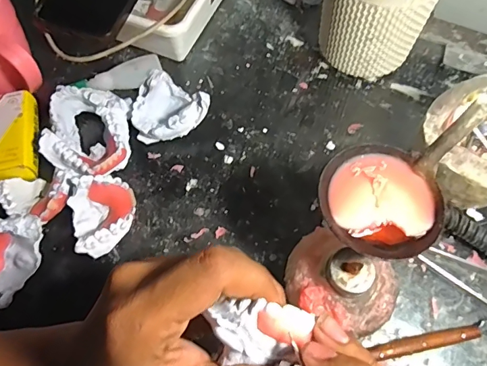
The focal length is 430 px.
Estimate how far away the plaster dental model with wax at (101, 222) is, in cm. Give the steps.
Edge pixels: (99, 176), (99, 258)
Real size ~ 6.6 cm
Size in pixels = 258 - 176 = 82 px
Distance from the camera = focal length * real size / size in pixels = 430 * 6.6 / 82 = 34.6 cm
